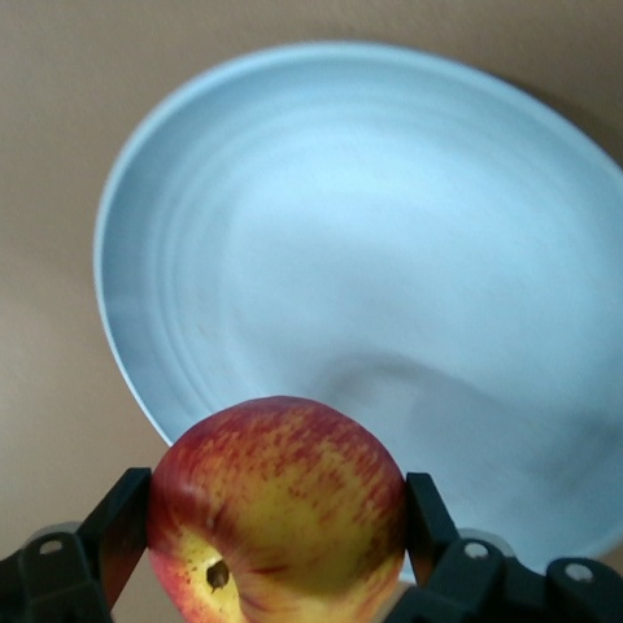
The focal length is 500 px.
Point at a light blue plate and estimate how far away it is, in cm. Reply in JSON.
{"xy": [362, 227], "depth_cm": 16.1}
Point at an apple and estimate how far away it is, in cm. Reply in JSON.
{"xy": [275, 502], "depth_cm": 11.8}
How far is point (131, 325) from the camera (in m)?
0.205
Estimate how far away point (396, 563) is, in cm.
13.0
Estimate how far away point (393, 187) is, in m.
0.150
